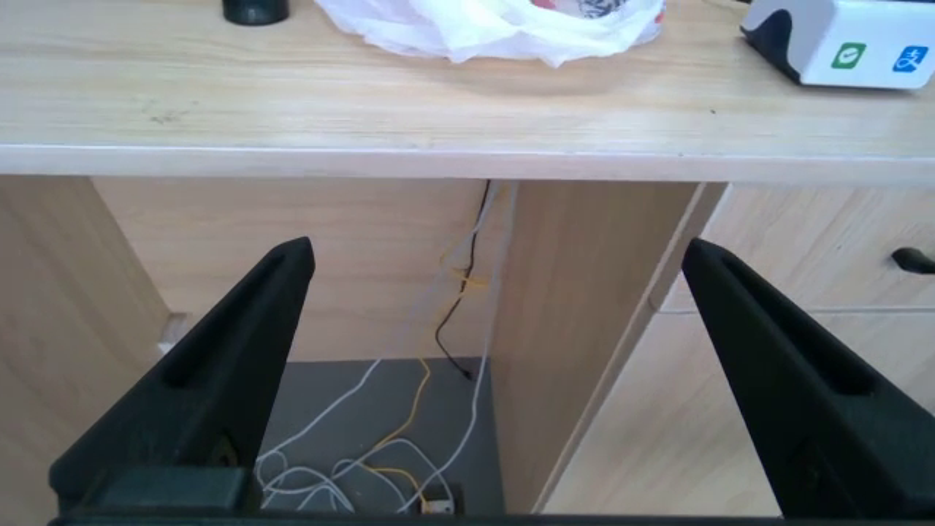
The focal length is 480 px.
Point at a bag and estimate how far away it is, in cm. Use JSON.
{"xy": [557, 31], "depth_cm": 30.7}
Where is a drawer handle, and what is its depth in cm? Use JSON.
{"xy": [913, 262], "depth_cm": 35.2}
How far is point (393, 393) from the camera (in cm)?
117.2
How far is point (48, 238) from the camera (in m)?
0.725
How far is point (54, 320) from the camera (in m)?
0.743
